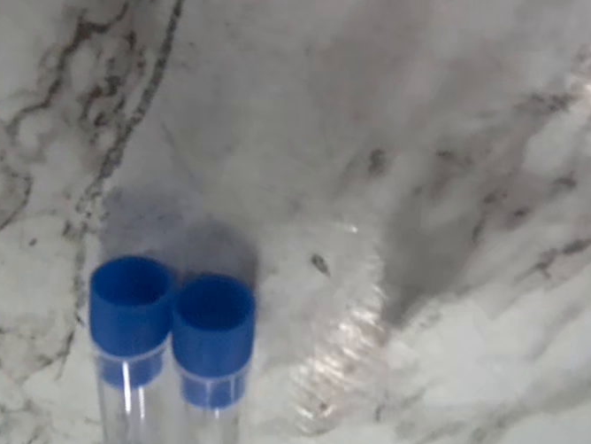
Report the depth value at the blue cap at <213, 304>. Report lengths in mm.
107 millimetres
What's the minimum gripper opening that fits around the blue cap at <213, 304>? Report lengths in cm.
1.4 centimetres
